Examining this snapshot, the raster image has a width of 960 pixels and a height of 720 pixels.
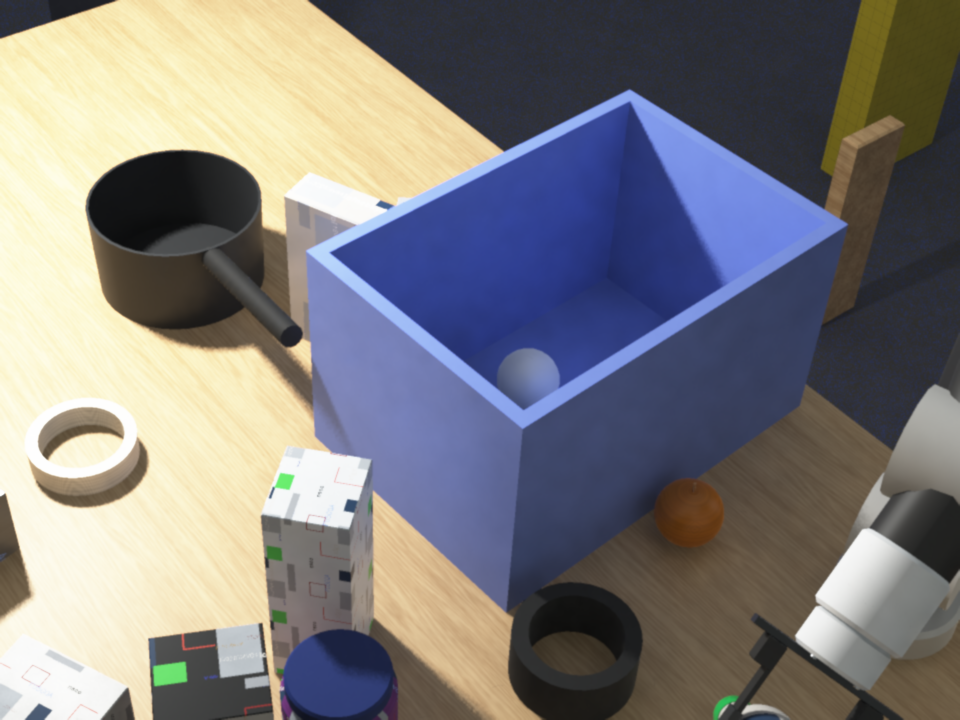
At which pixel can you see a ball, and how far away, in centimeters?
(527, 377), 134.5 centimeters

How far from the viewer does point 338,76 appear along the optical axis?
182.1 centimetres

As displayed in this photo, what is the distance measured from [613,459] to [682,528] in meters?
0.099

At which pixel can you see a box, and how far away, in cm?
(318, 548), 108.6 cm

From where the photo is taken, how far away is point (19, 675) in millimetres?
995

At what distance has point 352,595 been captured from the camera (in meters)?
1.122

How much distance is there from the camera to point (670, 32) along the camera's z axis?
353.4 cm

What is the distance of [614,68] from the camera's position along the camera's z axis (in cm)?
341.3

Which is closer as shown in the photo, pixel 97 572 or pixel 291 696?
pixel 291 696

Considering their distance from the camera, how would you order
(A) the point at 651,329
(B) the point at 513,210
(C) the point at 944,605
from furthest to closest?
(A) the point at 651,329 → (B) the point at 513,210 → (C) the point at 944,605

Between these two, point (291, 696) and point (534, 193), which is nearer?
point (291, 696)

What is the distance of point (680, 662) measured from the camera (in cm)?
122.8

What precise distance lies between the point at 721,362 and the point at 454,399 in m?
0.251

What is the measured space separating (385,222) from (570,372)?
0.284 meters

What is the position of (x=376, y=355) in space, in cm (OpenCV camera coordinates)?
(-8.4, -0.4, 122.7)

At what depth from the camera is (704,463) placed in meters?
1.367

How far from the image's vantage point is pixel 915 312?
2.850m

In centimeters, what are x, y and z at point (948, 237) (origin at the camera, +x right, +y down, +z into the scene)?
(93.1, -24.4, 302.0)

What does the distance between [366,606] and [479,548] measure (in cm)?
10.7
